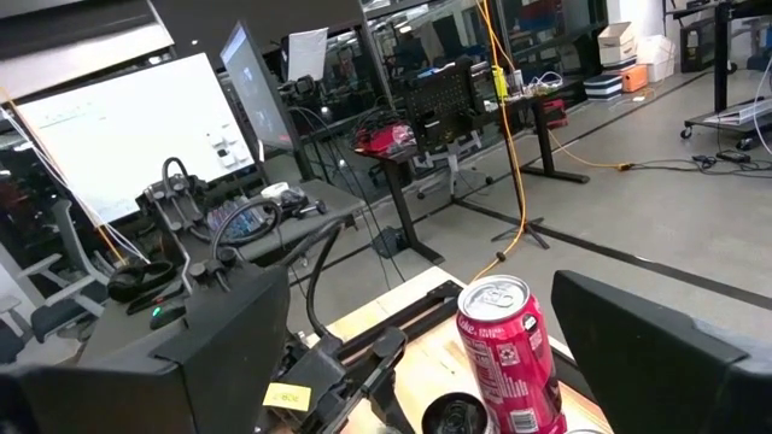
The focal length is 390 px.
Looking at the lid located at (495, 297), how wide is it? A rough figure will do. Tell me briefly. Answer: 2 inches wide.
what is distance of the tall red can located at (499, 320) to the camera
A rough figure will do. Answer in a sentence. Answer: The tall red can located at (499, 320) sits about 11 inches away.
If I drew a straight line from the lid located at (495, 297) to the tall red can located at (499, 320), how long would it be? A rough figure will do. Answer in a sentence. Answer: It's about 1 inch.
